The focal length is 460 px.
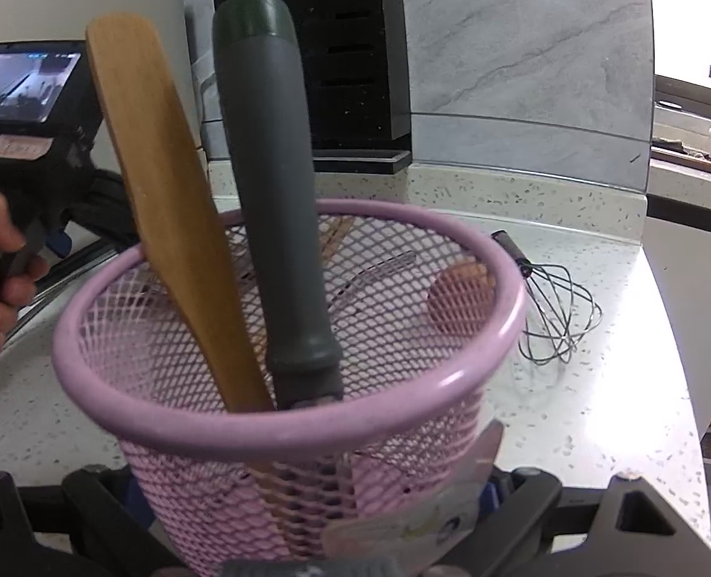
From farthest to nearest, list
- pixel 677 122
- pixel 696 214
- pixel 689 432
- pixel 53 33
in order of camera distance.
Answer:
pixel 677 122 > pixel 696 214 > pixel 53 33 > pixel 689 432

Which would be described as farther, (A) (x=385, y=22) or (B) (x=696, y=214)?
(B) (x=696, y=214)

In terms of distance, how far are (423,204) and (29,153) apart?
0.32 metres

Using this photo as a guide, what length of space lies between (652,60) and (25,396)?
483mm

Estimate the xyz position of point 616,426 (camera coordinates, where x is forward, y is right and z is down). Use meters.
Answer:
(0.164, 0.111, 0.054)

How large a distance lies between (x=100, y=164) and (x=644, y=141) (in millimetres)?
457

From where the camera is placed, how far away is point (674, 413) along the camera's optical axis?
0.17 m

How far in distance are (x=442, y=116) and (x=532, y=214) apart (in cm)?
11.3

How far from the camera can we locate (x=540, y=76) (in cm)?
32.5

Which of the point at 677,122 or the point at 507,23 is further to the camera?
the point at 677,122

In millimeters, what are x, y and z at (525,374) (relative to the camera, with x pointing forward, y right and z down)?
(199, 78, 38)

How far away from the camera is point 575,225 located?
0.35 metres

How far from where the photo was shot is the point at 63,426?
0.17 metres

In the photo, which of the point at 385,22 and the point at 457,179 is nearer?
the point at 385,22

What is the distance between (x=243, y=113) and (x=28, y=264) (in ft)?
0.61

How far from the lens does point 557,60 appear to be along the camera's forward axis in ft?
1.03

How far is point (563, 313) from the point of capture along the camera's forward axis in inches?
9.56

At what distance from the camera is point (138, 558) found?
2.17 inches

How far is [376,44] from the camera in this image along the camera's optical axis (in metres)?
0.32

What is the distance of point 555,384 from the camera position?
0.19 meters

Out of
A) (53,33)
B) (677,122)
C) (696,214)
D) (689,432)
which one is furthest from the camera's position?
(677,122)

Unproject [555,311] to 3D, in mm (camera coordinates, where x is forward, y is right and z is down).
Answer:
(244, 114, 11)

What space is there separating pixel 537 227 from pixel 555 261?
2.60 inches
